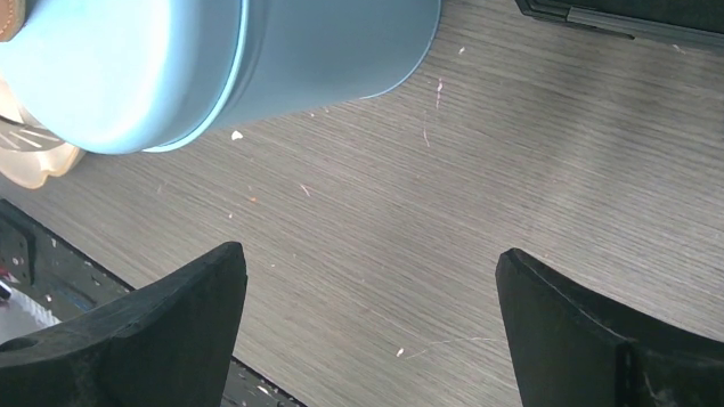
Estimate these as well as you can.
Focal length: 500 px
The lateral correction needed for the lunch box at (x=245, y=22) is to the left.
